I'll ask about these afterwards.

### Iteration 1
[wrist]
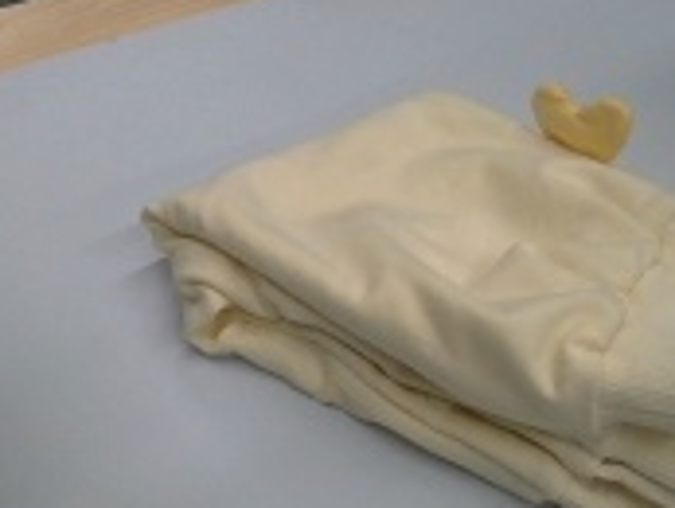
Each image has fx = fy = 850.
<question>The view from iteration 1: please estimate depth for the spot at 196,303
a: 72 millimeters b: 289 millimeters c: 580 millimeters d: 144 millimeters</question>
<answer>b: 289 millimeters</answer>
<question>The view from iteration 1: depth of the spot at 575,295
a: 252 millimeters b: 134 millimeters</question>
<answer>a: 252 millimeters</answer>

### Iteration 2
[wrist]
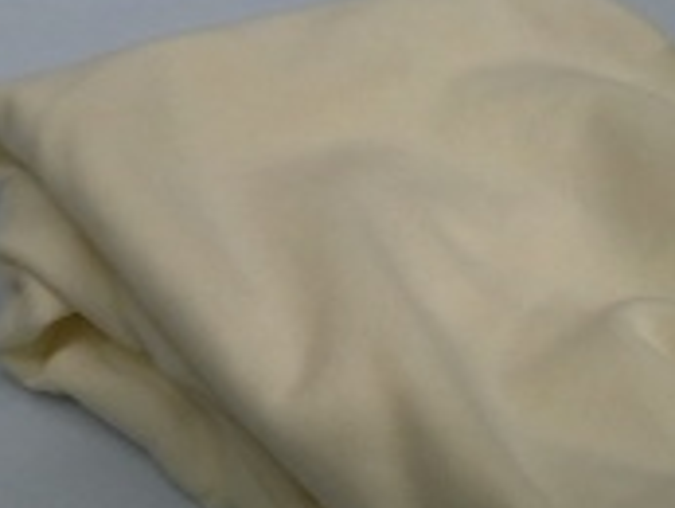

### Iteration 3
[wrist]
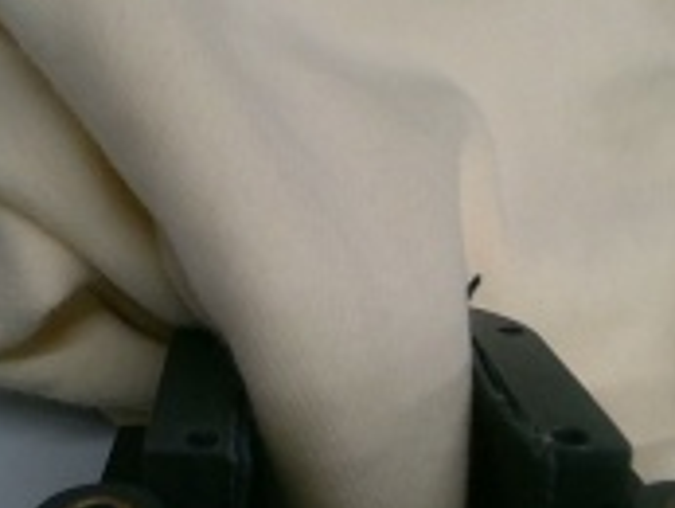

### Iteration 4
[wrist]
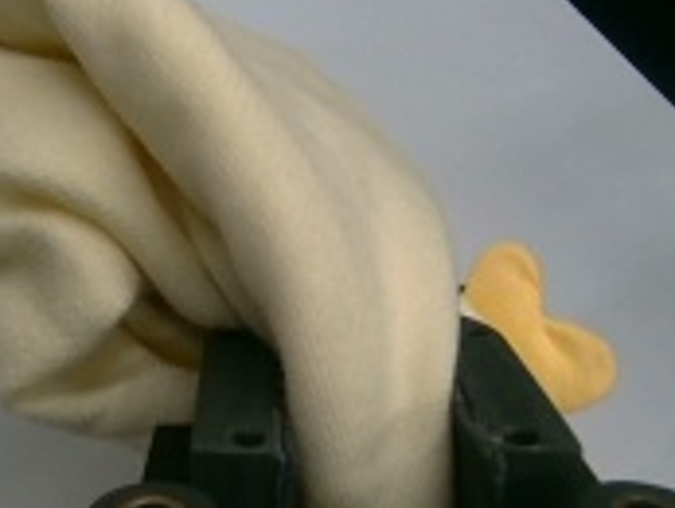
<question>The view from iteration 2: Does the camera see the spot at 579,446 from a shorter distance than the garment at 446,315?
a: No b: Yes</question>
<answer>b: Yes</answer>
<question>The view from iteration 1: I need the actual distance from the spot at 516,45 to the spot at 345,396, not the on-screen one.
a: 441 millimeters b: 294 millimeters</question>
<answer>b: 294 millimeters</answer>
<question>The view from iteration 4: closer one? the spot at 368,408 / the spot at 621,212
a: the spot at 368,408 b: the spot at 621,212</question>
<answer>a: the spot at 368,408</answer>
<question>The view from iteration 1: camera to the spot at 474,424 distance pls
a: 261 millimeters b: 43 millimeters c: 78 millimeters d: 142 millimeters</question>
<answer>a: 261 millimeters</answer>
